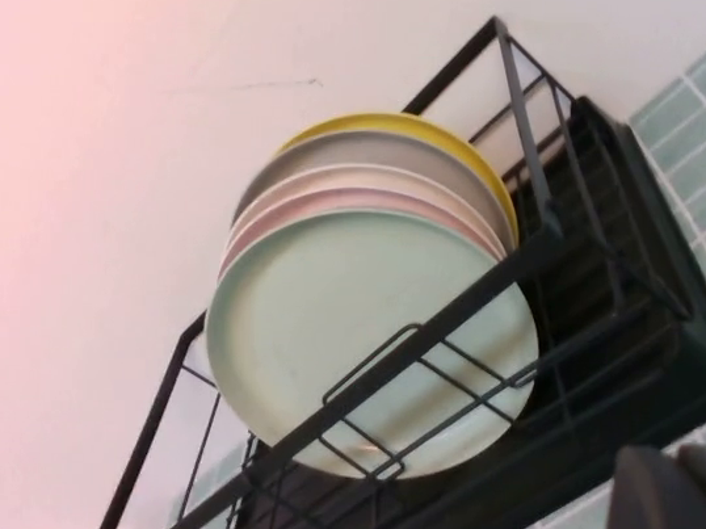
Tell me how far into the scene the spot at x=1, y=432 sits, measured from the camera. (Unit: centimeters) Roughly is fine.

77 cm

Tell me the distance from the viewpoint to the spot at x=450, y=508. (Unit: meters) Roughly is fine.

0.42 m

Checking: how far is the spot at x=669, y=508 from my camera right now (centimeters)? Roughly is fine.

9 cm

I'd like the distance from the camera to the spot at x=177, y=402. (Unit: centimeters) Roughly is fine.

74 cm

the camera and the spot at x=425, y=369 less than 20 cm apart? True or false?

false

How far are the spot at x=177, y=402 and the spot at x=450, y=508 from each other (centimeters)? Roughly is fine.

38 cm

